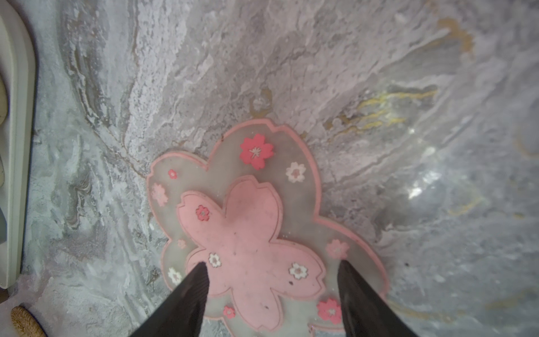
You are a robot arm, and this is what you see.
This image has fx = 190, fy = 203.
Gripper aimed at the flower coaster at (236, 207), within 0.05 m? yes
